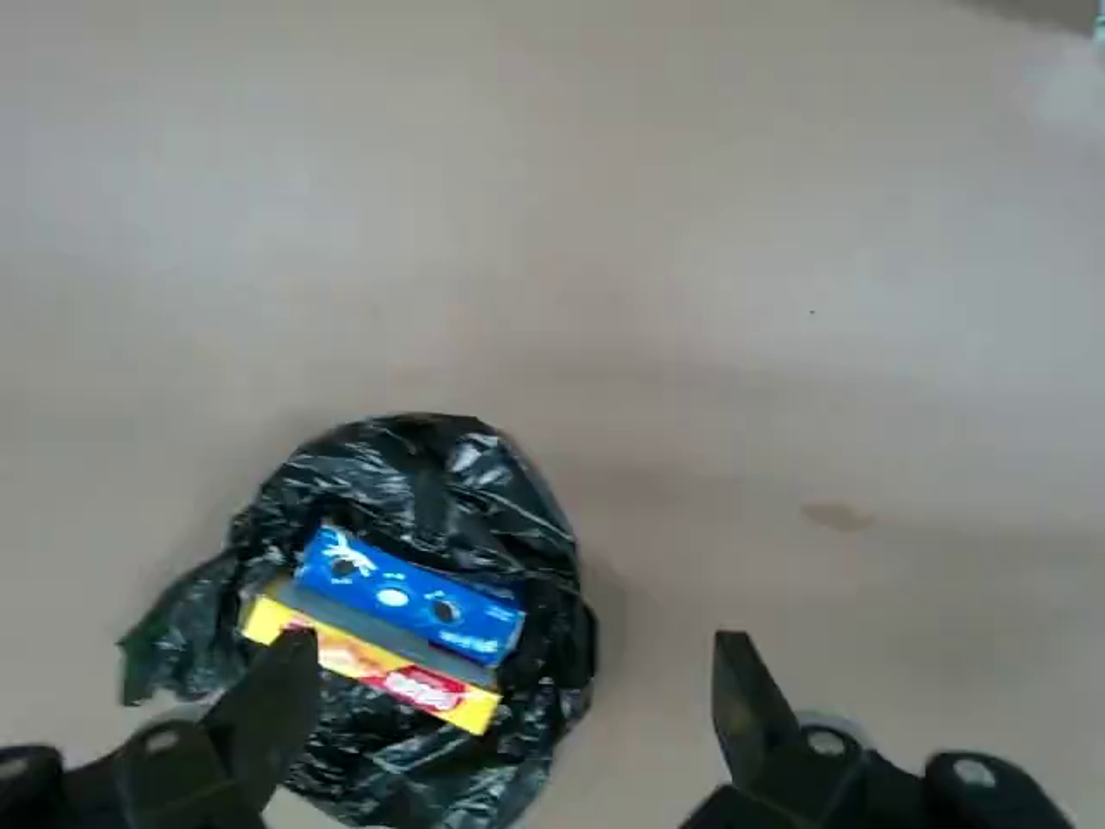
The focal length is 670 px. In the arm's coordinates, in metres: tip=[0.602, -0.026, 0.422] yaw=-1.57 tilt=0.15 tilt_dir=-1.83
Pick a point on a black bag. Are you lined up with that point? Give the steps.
Black bag: at (439, 484)
Where the gripper would land: (484, 402)
Offset right in the image ~ -0.034 m
Offset up in the image ~ -0.046 m
Image right, in the arm's axes = (cos(yaw), sin(yaw)) = (cos(-1.57), sin(-1.57)) = (0.001, -1.000)
Image up, in the arm's axes = (-sin(yaw), cos(yaw)) = (1.000, 0.001)
Move = offset right * image right + offset up * image up = -0.034 * (0.001, -1.000) + (-0.046) * (1.000, 0.001) = (-0.046, 0.034) m
Goal = tip + move = (0.602, -0.026) + (-0.046, 0.034) = (0.556, 0.008) m
Length of the move = sqrt((-0.046)**2 + 0.034**2) = 0.057 m
Lined up (within 0.02 m)? 0.057 >= 0.02, so no
